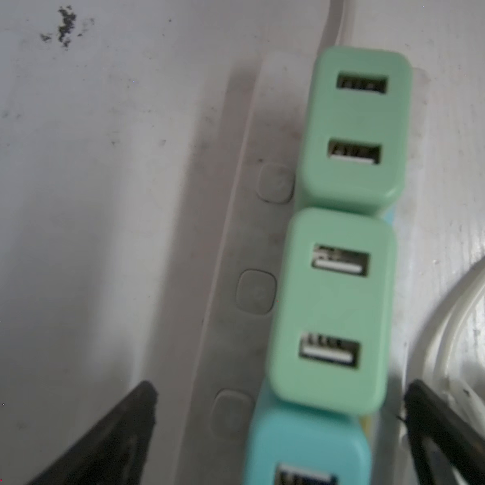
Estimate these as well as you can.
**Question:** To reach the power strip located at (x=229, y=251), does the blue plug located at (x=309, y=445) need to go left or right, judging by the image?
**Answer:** Left.

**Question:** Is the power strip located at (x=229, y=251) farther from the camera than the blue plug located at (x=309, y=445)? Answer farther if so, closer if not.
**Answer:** Farther.

